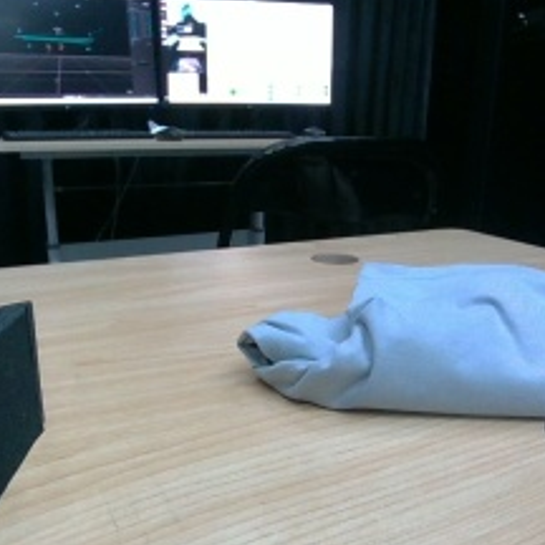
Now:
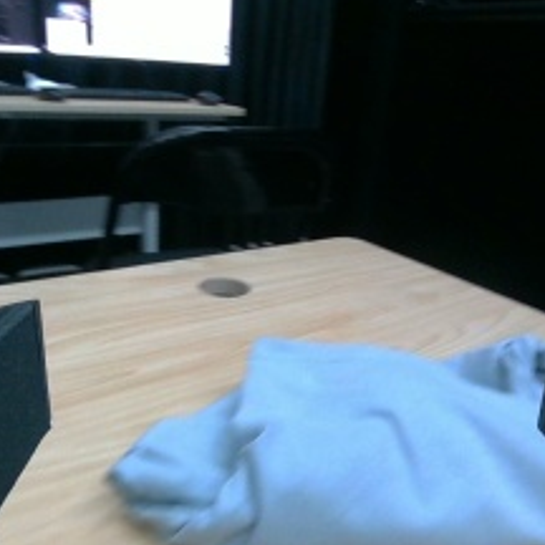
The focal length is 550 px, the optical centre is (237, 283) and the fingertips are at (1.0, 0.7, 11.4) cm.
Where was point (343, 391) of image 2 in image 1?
[447, 290]
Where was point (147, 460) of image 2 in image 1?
[274, 327]
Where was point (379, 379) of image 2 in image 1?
[481, 279]
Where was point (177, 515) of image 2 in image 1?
[300, 364]
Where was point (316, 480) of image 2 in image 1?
[425, 335]
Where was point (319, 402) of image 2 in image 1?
[424, 295]
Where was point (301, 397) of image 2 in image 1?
[409, 292]
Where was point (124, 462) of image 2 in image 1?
[254, 328]
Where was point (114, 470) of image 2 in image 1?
[245, 333]
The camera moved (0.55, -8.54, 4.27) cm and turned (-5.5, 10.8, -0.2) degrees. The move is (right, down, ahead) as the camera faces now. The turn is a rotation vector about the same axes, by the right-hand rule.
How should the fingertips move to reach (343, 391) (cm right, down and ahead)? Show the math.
In image 1: (447, 290)
Lens distortion: small
With the camera's turn undone = (447, 290) rotated by (5.5, -10.8, 0.2) degrees = (335, 238)
Shift in y = 238 - 391 = -153 px
Pixels from centre = 238 - 283 = -45 px
Depth = (focal length * move down - pixels from centre * move ahead) / shift = (550 * (-8.54) - (-45) * 4.27) / (-153) = (-4697 - (-192.15)) / (-153) = -4504.85 / (-153) = 29.4 cm
Right of the camera = (x - centre x) * depth / focal length = (343 - 237) * 29.4 / 550 = 5.7 cm
Down from the camera = (y - centre y) * depth / focal length = (391 - 283) * 29.4 / 550 = 5.8 cm
From the fingertips = (right, down, depth) - fingertips = (5.7, 5.8, 29.4) - (1.0, 0.7, 11.4) = (4.7, 5.1, 18.0) cm
Would closing now pinch that exact spot? no
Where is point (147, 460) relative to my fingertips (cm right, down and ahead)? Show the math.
In image 1: (274, 327)
Lens distortion: small
With the camera's turn undone = (274, 327) rotated by (5.5, -10.8, 0.2) degrees = (170, 274)
Shift in y = 274 - 460 = -186 px
Pixels from centre = 274 - 283 = -9 px
Depth = (focal length * move down - pixels from centre * move ahead) / shift = (550 * (-8.54) - (-9) * 4.27) / (-186) = (-4697 - (-38.43)) / (-186) = -4658.57 / (-186) = 25.0 cm
Right of the camera = (x - centre x) * depth / focal length = (147 - 237) * 25.0 / 550 = -4.1 cm
Down from the camera = (y - centre y) * depth / focal length = (460 - 283) * 25.0 / 550 = 8.0 cm
From the fingertips = (right, down, depth) - fingertips = (-4.1, 8.0, 25.0) - (1.0, 0.7, 11.4) = (-5.1, 7.3, 13.6) cm
Would closing now pinch that exact spot? no
